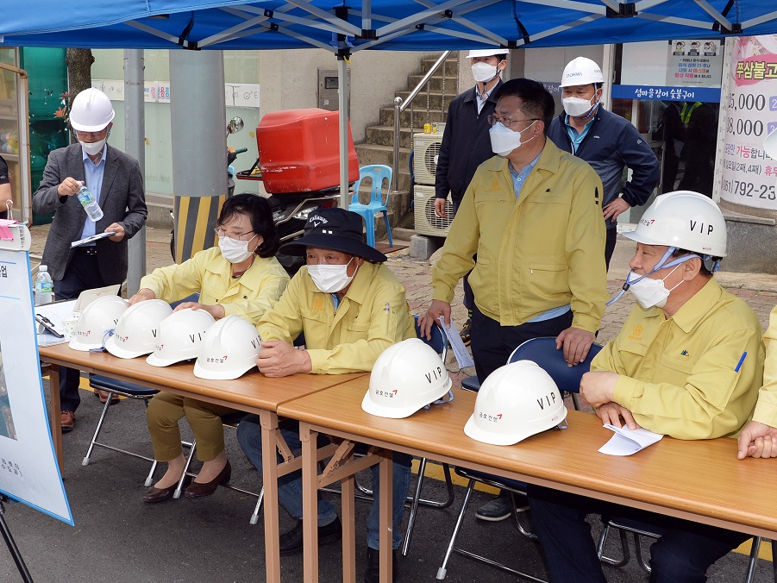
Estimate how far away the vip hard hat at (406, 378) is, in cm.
330.1
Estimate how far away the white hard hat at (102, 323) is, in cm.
430.9
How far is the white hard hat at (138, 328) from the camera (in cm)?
413.3
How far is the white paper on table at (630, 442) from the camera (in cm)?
293.2
